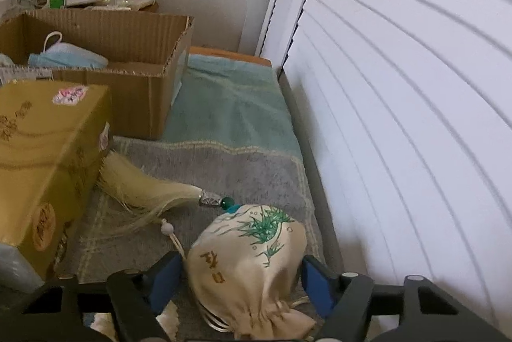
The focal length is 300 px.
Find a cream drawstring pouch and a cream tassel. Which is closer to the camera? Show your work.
Cream drawstring pouch: pixel (248, 268), depth: about 12.9 cm
Cream tassel: pixel (148, 190), depth: about 18.1 cm
Depths: 12.9 < 18.1
Closer: cream drawstring pouch
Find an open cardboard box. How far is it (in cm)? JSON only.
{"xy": [140, 92], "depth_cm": 20.0}
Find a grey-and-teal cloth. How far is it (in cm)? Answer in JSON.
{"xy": [236, 108], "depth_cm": 28.9}
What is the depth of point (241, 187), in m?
0.215
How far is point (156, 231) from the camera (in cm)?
17.7
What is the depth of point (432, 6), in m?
0.123
